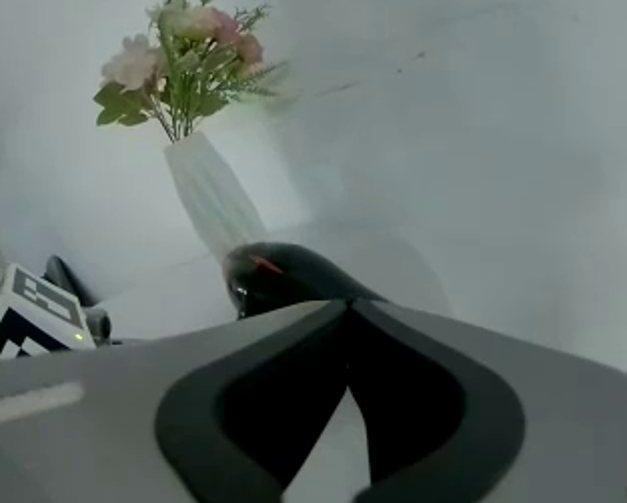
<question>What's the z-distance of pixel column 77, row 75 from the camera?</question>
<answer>534mm</answer>
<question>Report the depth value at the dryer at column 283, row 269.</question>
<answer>283mm</answer>
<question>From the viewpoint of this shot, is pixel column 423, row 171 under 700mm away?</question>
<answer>Yes</answer>
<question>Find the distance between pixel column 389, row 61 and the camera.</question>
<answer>315mm</answer>
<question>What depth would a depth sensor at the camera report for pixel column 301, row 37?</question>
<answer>333mm</answer>
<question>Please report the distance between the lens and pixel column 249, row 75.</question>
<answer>338mm</answer>
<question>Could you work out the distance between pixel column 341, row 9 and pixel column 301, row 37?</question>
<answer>67mm</answer>
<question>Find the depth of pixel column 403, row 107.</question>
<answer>346mm</answer>
